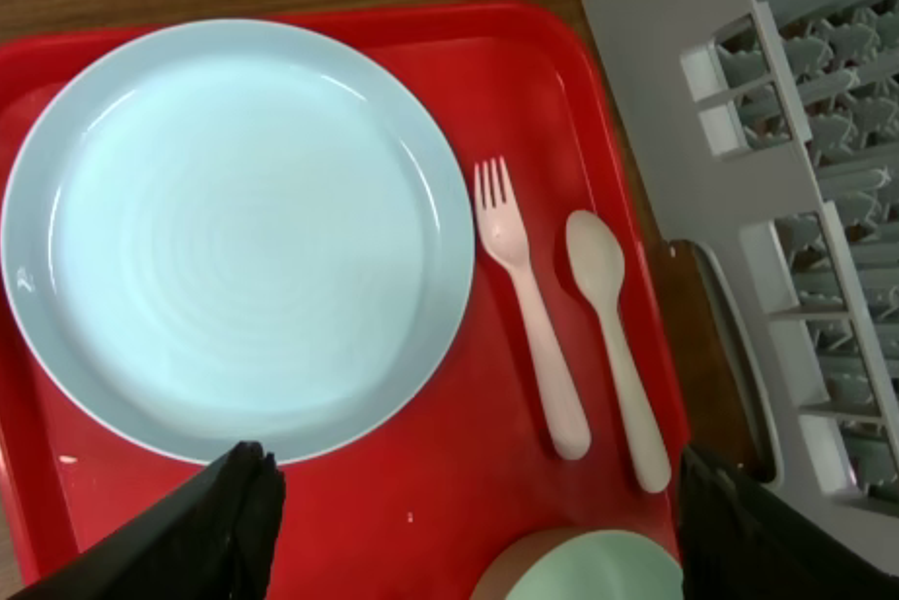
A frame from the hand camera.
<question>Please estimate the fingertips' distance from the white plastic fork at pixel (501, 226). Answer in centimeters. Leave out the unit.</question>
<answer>23.0</answer>
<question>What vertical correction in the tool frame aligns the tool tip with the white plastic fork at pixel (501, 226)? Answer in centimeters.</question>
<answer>5.8 down</answer>
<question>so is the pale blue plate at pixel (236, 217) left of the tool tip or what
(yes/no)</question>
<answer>yes</answer>
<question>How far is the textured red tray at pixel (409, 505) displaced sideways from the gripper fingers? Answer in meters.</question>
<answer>0.031 left</answer>
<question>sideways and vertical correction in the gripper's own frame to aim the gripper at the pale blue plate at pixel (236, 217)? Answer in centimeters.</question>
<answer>10.4 left, then 3.5 down</answer>
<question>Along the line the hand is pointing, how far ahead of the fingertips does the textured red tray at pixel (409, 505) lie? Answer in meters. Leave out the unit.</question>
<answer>0.140</answer>
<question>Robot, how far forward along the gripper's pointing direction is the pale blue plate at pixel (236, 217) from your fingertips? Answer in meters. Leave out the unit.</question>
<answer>0.181</answer>
